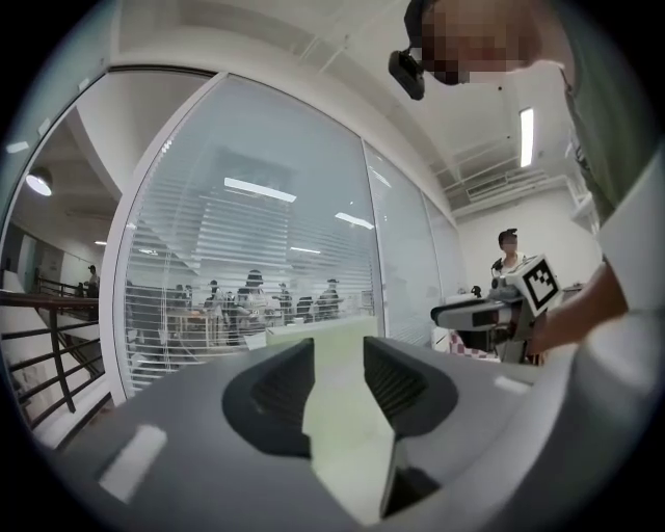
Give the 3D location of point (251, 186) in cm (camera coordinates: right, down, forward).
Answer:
(-30.3, -28.0, 50.0)

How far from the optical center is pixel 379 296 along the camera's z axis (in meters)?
0.801

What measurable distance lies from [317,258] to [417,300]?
2.752ft

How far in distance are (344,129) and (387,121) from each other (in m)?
1.415

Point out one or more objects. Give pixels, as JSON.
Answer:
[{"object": "box", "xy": [341, 387]}]

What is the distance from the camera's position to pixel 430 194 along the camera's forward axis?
6.368 feet

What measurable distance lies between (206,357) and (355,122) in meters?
1.773

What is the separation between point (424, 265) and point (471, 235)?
9.317ft

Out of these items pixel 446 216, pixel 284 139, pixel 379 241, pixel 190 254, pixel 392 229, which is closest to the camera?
pixel 190 254

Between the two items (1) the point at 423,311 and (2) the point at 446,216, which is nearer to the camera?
(1) the point at 423,311

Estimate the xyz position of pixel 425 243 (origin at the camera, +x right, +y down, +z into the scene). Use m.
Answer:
(0.863, -0.186, 1.371)

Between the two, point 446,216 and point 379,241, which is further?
point 446,216

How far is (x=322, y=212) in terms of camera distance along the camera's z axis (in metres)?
0.681

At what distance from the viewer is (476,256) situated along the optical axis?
271.3cm

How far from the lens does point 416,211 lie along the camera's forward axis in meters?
1.408

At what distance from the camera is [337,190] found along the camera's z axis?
0.766 meters

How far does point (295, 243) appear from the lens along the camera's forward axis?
0.578 m

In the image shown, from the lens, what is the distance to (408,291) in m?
0.987
